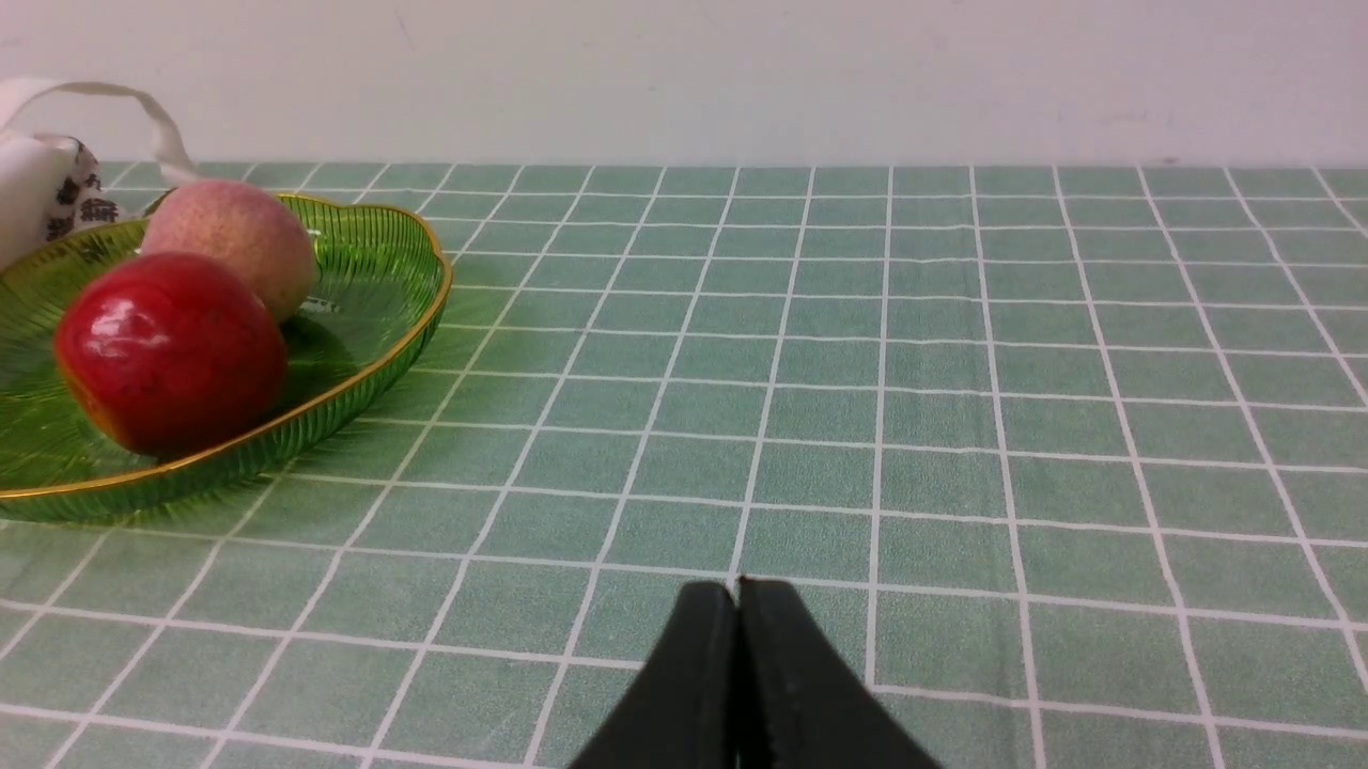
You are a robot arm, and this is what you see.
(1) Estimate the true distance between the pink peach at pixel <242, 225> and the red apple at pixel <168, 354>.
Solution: About 0.093 meters.
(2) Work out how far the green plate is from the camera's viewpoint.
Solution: Around 0.499 meters.
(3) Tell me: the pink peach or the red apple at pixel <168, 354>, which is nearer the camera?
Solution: That's the red apple.
